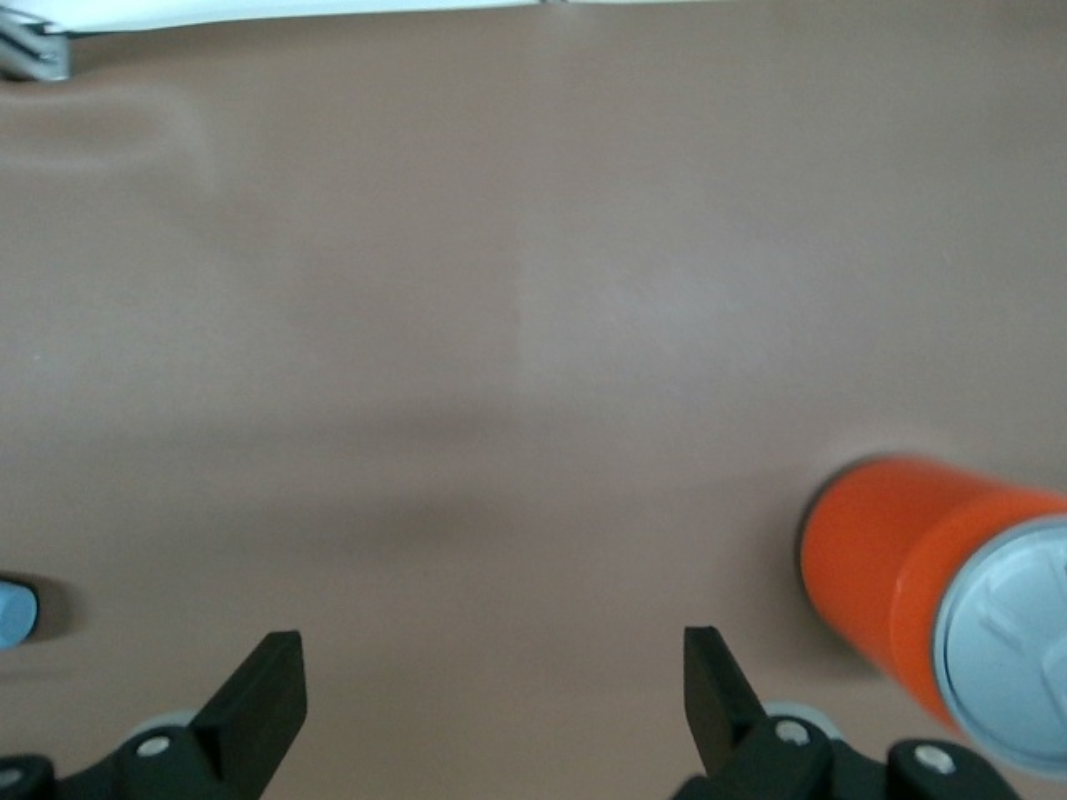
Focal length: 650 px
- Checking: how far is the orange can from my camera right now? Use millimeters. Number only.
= 402
